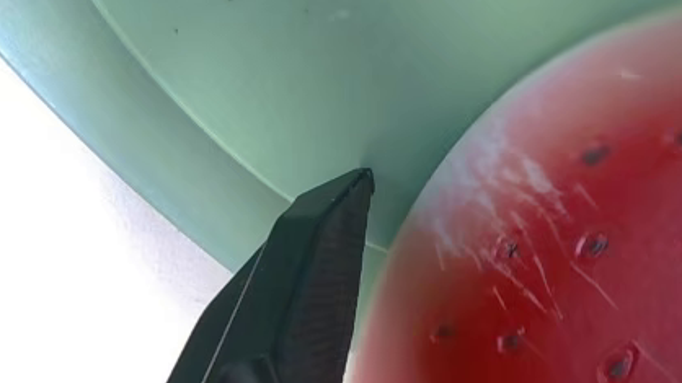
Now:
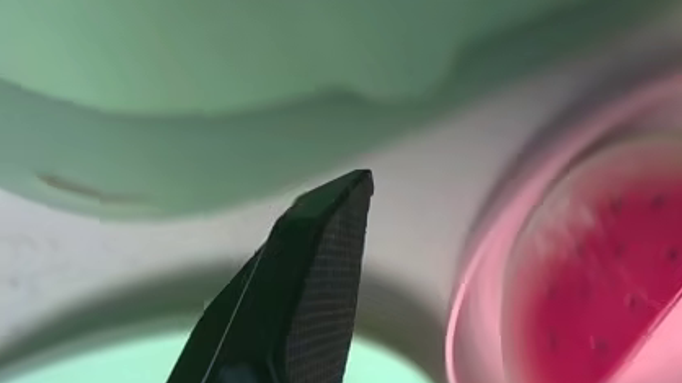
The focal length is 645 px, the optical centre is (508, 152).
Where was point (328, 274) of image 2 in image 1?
on the gripper
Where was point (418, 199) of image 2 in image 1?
out of view
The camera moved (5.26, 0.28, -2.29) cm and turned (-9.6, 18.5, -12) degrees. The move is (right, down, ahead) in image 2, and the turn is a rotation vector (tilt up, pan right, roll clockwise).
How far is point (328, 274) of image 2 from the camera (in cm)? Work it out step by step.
Same point in image 1: it moves with the camera, so can't triangulate
Depth by eye ≈ 10.0 cm
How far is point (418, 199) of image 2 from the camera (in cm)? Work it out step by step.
Same point in image 1: out of view, so can't triangulate
Depth by eye ≈ 22.0 cm
